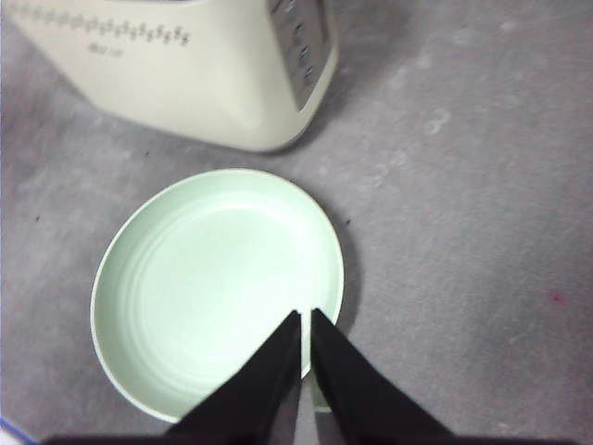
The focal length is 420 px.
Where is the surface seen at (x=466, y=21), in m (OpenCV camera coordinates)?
(0.164, -0.201, 0.423)

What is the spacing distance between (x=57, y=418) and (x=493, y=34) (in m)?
0.509

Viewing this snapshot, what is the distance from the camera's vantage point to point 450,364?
0.291 meters

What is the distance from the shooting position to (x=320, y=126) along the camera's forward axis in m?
0.398

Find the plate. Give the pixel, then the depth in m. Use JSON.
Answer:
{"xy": [213, 287], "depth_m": 0.342}

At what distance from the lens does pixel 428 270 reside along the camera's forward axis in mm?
322

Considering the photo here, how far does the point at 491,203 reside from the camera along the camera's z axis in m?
0.336

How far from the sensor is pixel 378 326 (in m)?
0.310

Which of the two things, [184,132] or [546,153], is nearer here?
[546,153]

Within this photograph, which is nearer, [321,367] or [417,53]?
[321,367]

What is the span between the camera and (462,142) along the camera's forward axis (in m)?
0.365

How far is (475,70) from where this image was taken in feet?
1.296

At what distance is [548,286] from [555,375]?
0.062 metres

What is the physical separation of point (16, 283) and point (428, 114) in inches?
15.95

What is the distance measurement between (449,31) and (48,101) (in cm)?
44.3

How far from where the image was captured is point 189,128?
377mm

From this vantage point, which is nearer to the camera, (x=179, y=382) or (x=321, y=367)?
(x=321, y=367)

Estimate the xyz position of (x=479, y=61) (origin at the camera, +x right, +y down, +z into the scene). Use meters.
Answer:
(0.167, -0.152, 0.399)
